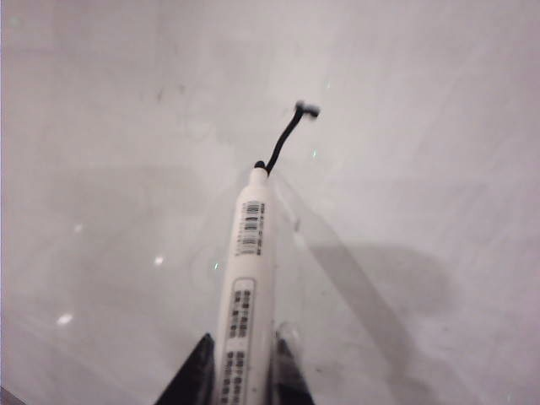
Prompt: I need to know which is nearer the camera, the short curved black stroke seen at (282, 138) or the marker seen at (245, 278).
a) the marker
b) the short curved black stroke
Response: a) the marker

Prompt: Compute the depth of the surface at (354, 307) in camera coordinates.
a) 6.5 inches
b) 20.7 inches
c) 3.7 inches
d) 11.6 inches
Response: a) 6.5 inches

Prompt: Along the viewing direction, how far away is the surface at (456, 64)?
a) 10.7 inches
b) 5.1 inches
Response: b) 5.1 inches

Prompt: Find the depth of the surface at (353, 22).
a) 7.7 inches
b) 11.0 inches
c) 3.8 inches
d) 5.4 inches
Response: d) 5.4 inches

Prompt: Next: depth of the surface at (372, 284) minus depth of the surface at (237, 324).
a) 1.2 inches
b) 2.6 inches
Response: b) 2.6 inches

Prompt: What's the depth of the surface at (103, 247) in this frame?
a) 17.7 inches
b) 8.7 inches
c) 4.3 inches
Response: b) 8.7 inches

